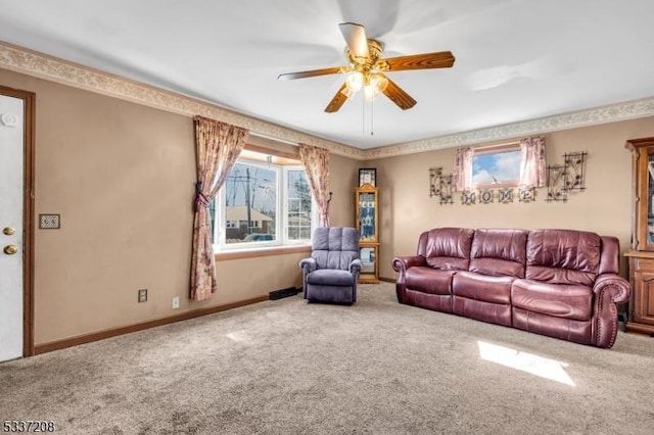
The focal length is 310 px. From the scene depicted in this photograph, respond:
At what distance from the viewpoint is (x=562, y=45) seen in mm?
2525

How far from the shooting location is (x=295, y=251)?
16.8 feet

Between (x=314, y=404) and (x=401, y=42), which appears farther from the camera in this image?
(x=401, y=42)

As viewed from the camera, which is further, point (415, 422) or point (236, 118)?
point (236, 118)

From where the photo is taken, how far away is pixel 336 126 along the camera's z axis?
4.79 m

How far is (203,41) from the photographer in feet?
8.19

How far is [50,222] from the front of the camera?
2811mm

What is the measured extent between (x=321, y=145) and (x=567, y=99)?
349cm

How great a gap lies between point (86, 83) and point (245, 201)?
2273 mm

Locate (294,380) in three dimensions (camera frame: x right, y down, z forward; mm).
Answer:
(-242, 1225, 2338)

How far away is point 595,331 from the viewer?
9.79 ft

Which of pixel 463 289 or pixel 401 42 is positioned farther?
pixel 463 289

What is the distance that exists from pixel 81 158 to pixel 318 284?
3.02 meters

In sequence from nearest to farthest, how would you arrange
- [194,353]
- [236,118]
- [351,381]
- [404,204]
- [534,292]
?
1. [351,381]
2. [194,353]
3. [534,292]
4. [236,118]
5. [404,204]

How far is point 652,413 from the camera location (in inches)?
77.7

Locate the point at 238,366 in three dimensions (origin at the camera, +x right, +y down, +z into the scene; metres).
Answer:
(-0.73, 1.22, 2.56)

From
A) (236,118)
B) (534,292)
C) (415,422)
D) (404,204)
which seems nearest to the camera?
(415,422)

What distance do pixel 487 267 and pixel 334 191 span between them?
2869mm

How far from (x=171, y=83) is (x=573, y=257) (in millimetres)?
4999

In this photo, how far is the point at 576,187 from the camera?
4156mm

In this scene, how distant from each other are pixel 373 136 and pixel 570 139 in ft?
9.07

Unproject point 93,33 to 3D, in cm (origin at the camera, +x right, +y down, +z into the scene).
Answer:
(-180, -142, 239)

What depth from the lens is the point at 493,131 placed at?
4.80m
